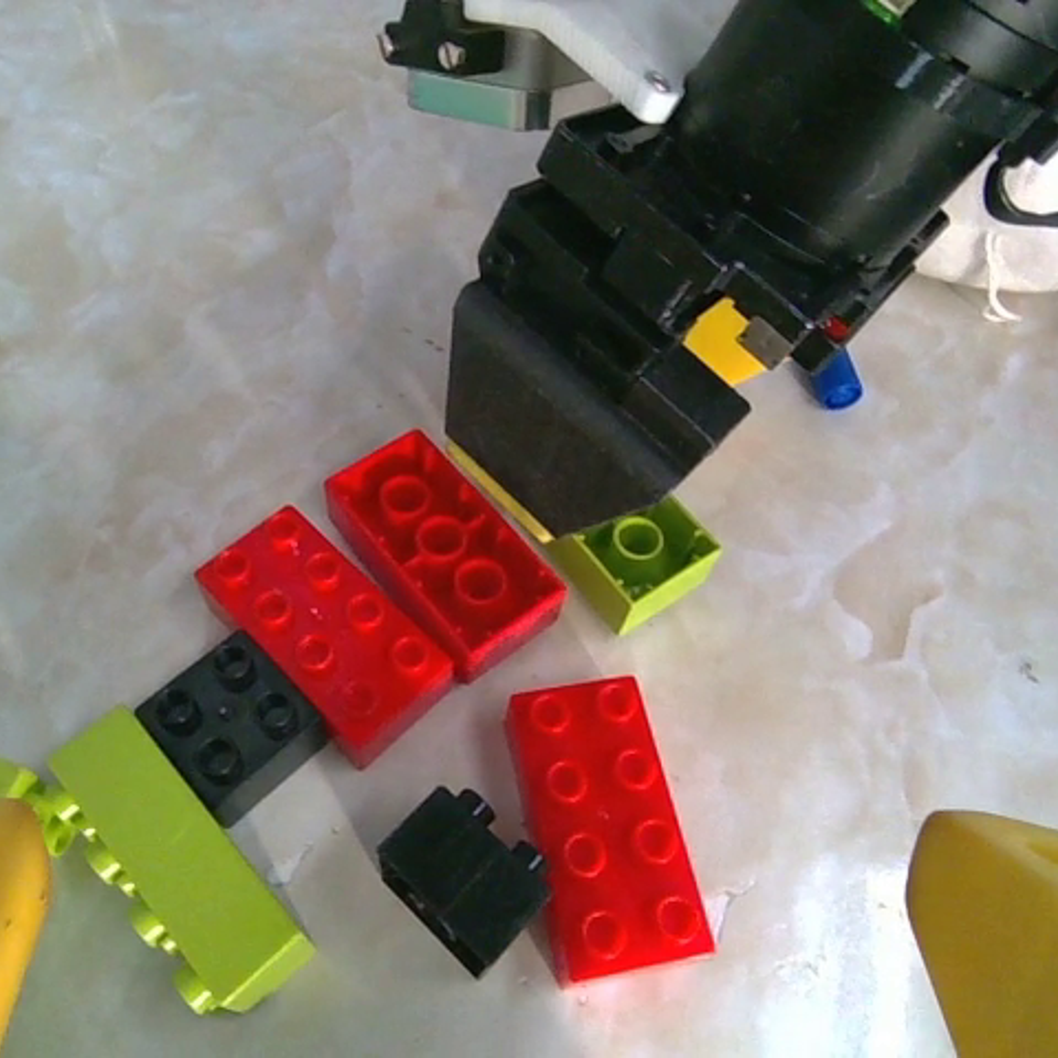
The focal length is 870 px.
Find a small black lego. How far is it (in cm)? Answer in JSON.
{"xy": [463, 878], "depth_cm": 17.3}
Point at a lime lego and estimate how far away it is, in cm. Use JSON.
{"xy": [644, 556], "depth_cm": 22.4}
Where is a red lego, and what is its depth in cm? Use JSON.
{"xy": [618, 827], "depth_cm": 19.1}
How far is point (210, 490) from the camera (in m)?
0.256
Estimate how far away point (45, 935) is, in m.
0.192
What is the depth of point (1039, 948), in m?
0.075
